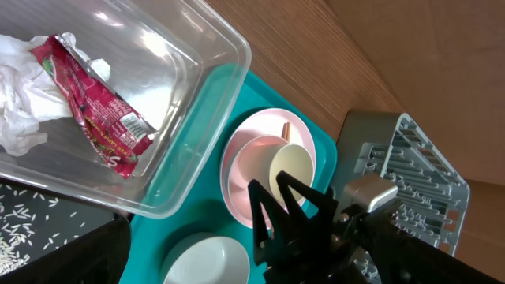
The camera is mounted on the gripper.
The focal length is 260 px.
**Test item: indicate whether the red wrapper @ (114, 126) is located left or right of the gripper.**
Left.

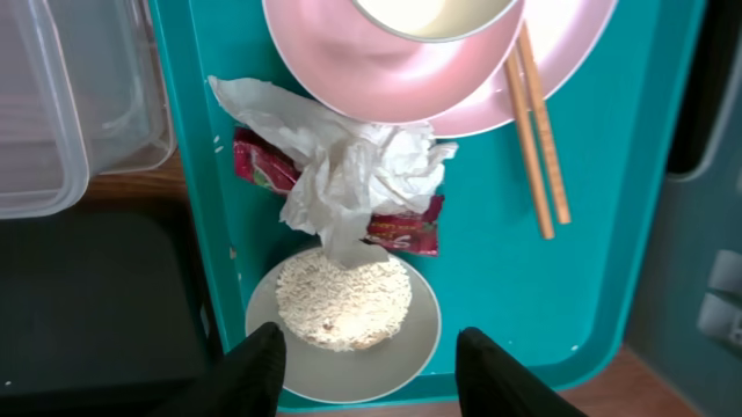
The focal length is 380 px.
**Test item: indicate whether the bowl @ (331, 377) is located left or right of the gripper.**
Left.

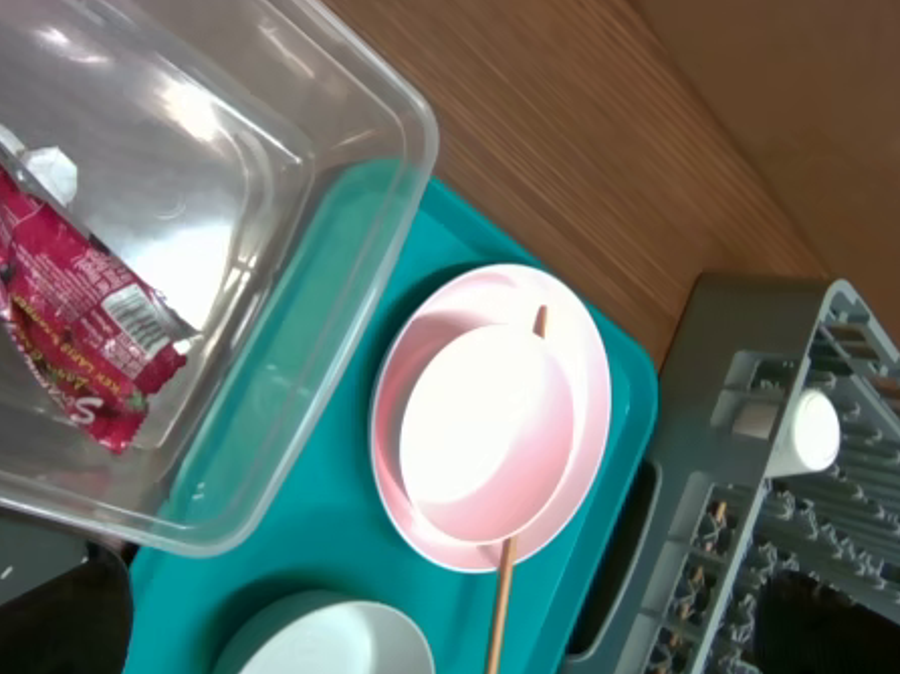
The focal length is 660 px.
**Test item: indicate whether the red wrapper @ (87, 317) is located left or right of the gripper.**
Left.

